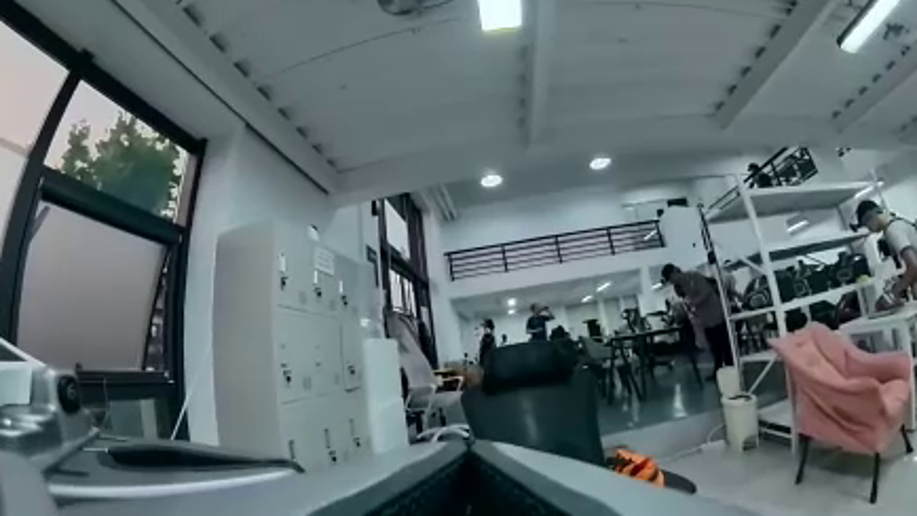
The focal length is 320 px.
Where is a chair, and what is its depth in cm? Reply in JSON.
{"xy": [533, 398], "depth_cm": 117.6}
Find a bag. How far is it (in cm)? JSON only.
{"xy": [643, 470], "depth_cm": 69.1}
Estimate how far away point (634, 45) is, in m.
1.737
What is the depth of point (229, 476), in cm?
9.8
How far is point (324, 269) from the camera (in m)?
1.825
